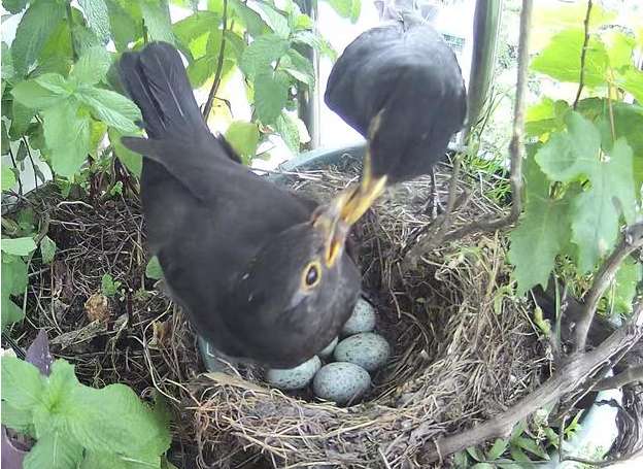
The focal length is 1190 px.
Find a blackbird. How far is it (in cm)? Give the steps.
Pixel: (234, 231)
Edges: (123, 55), (314, 352)
Apparent size = √((314 - 123)² + (352 - 55)²) = 353 px
True size ≈ 15.9 cm
Depth = focal length × true size / apparent size = 1190 × 15.9 / 353 = 53.6 cm
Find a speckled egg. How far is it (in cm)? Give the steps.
Pixel: (341, 382)
Edges: (312, 384), (370, 380)
Apparent size = √((370 - 312)² + (384 - 380)²) = 58 px
True size ≈ 3.0 cm
Depth = focal length × true size / apparent size = 1190 × 3.0 / 58 = 61.6 cm
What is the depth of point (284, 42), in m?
0.600
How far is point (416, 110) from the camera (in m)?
0.440
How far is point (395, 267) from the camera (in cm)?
65.8
